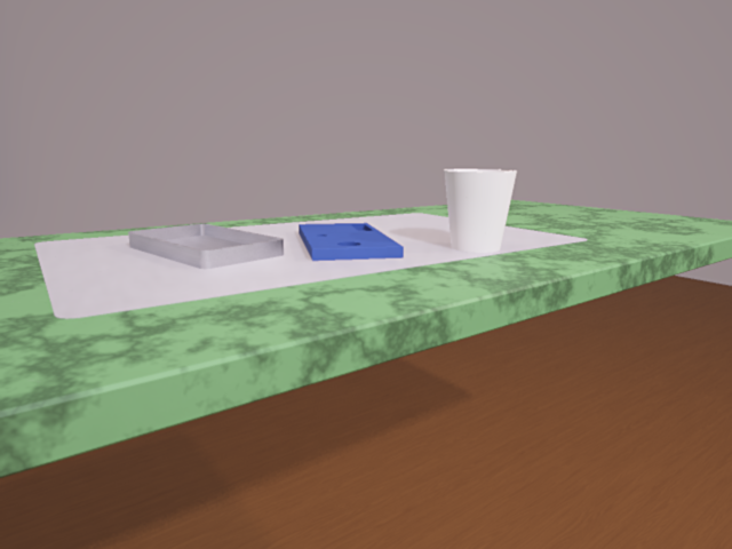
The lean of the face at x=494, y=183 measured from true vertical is 8°.
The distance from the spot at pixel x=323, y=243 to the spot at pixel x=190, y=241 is 6 inches.
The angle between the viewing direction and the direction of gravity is 76°.
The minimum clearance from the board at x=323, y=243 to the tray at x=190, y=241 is 1 inch.
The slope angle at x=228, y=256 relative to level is 90°.
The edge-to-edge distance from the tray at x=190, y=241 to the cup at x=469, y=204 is 7 inches.
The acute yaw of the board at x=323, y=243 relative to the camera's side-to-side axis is 78°.
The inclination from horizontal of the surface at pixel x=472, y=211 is 82°.
